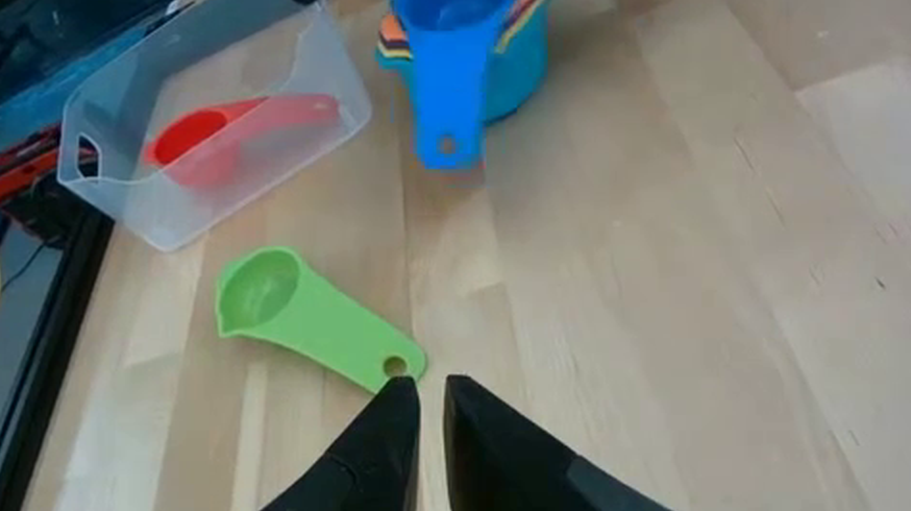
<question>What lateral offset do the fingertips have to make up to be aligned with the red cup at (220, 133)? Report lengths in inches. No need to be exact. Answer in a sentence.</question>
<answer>The side offset from the fingertips to the red cup at (220, 133) works out to 4 in left.</answer>
